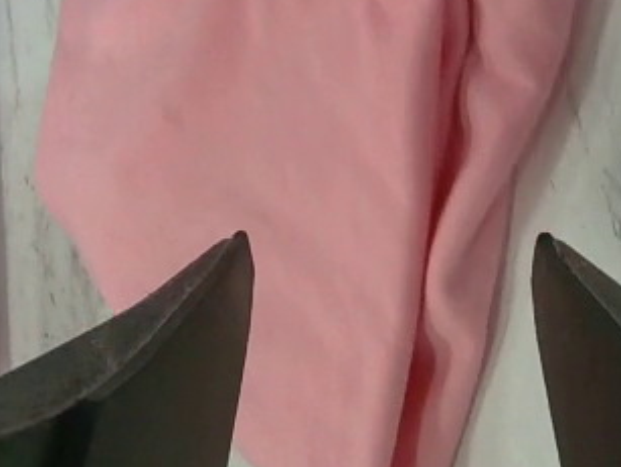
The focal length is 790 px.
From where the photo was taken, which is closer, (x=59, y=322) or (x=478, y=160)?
(x=478, y=160)

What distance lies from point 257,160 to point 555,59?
0.10 meters

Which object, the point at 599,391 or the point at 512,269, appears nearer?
the point at 599,391

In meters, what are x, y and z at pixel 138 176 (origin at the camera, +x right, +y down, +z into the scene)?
(-0.061, -0.021, 0.290)

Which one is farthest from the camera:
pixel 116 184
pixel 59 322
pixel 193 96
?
pixel 59 322

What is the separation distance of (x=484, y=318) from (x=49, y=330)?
17.80 inches

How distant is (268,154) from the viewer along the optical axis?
0.759ft

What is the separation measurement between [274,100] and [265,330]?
0.07m

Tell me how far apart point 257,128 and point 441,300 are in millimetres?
79

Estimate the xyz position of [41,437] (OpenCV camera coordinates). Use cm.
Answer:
(-2.2, 1.6, 6.9)

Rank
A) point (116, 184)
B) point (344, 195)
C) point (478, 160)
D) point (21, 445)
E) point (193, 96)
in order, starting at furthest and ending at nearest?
point (116, 184), point (193, 96), point (344, 195), point (478, 160), point (21, 445)

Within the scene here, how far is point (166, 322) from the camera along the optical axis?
10.7 centimetres

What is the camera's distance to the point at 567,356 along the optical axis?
0.12m

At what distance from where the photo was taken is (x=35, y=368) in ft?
0.31

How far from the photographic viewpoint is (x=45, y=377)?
0.09 m

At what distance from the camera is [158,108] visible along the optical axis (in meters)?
0.27

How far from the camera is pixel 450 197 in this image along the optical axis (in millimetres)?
178

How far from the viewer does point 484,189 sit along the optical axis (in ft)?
0.56

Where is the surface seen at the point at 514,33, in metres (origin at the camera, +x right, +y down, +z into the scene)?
(0.042, -0.041, 0.156)

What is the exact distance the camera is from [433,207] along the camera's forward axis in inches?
7.20

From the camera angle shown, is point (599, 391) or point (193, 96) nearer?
point (599, 391)

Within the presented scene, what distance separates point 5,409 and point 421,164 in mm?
115

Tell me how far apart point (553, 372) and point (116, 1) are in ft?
0.69
